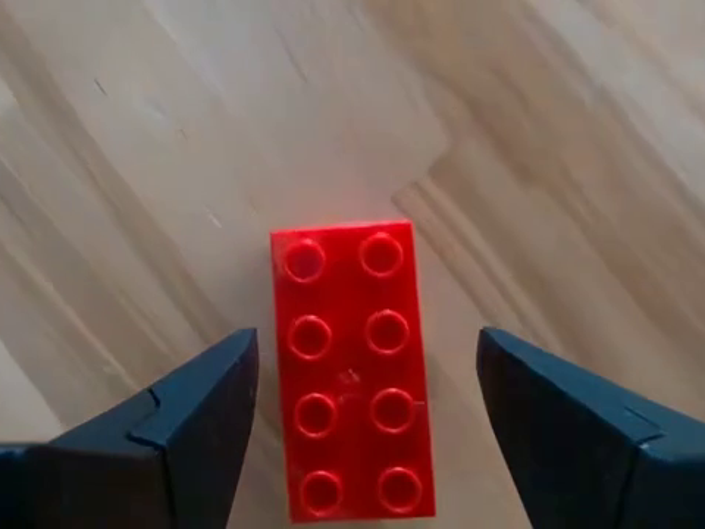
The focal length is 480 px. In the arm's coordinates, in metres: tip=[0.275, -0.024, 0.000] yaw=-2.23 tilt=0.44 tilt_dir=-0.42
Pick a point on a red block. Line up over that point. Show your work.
Red block: at (350, 343)
Going straight down, the gripper lands at: (374, 345)
Error right in the picture ~ -0.004 m
Error up in the picture ~ 0.002 m
Picture right, in the arm's axes = (cos(yaw), sin(yaw)) = (cos(-2.23), sin(-2.23)) = (-0.612, -0.790)
Picture up, in the arm's axes = (-sin(yaw), cos(yaw)) = (0.790, -0.612)
Move = error right * picture right + error up * picture up = -0.004 * (-0.612, -0.790) + 0.002 * (0.790, -0.612) = (0.004, 0.002) m
Goal = tip + move = (0.275, -0.024) + (0.004, 0.002) = (0.279, -0.022) m
Length of the move = sqrt(0.004**2 + 0.002**2) = 0.004 m
Lined up already (within 0.02 m)? 0.004 < 0.02, so yes
